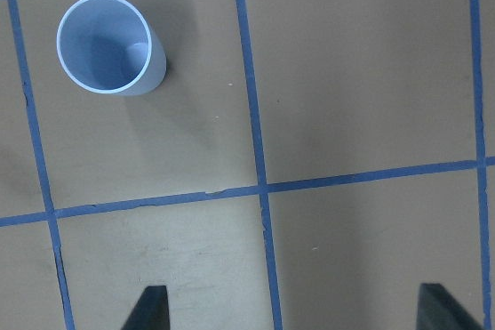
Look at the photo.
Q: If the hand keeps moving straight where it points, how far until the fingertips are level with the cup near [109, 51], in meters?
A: 0.290 m
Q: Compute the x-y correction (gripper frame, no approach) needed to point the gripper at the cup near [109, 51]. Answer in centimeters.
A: left 17.3 cm, up 12.5 cm
